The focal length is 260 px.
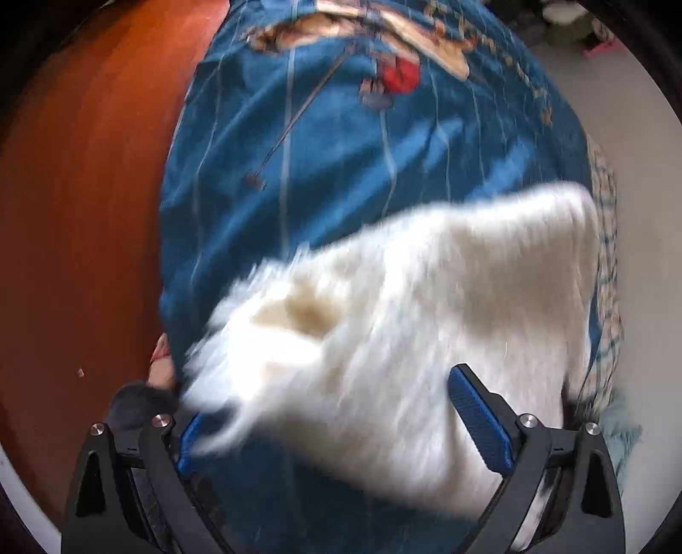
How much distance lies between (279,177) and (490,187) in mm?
202

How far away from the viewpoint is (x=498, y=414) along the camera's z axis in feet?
0.243

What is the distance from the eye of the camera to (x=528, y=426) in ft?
0.208

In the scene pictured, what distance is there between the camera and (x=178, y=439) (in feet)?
0.212

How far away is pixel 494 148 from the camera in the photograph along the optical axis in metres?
0.224

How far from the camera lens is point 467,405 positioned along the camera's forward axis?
93 mm

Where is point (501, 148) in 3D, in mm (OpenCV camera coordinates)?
(184, -162, 231)

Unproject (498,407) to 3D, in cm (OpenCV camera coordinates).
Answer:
(5.8, 4.5, 7.7)

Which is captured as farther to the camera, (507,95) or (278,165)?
(507,95)

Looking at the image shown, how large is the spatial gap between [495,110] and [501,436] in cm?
34.8

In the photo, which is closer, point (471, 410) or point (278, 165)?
point (471, 410)

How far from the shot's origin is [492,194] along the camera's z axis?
0.218 m

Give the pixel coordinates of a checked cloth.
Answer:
(607, 264)

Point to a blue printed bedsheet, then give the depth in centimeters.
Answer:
[298,149], 14.5 centimeters

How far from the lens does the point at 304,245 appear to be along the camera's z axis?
0.152 meters

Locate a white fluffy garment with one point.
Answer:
(426, 307)

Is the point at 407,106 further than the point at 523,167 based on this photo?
No

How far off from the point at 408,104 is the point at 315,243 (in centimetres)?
14.5

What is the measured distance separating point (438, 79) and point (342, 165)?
165mm

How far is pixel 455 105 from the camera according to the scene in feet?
0.641
